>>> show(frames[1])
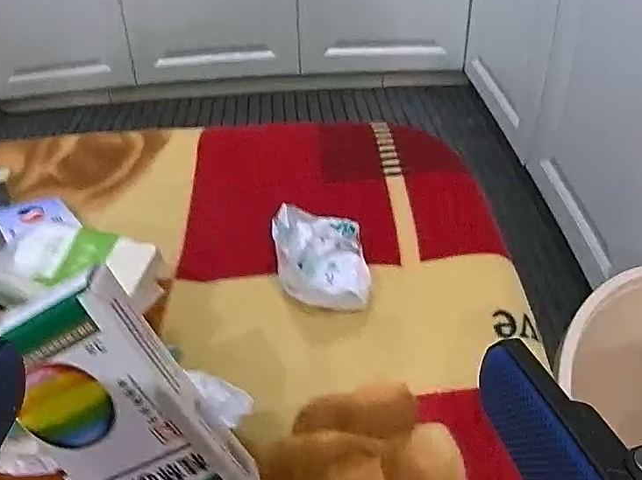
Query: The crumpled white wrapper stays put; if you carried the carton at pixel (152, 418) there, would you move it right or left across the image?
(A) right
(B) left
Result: (A)
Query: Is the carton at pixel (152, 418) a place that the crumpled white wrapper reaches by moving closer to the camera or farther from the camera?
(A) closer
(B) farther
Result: (A)
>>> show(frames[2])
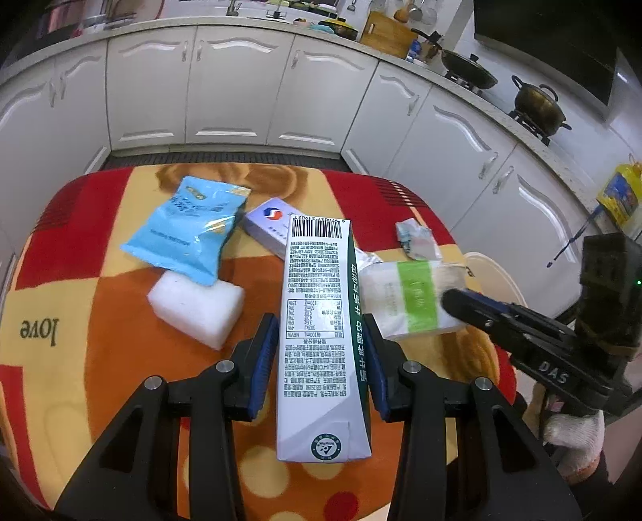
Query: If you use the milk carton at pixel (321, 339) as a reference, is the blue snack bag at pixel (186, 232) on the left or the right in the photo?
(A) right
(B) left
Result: (B)
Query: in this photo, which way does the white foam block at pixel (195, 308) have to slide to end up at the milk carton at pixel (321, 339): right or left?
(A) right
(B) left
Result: (A)
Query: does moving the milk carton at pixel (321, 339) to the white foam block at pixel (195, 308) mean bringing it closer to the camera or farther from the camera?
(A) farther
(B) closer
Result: (A)
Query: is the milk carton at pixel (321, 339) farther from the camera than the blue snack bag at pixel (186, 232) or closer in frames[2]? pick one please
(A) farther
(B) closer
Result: (B)
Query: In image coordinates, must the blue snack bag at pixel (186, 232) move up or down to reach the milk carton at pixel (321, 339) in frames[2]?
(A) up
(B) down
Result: (B)
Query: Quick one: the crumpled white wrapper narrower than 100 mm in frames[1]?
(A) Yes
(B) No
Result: (A)
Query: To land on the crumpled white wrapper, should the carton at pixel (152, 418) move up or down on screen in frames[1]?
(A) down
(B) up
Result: (B)
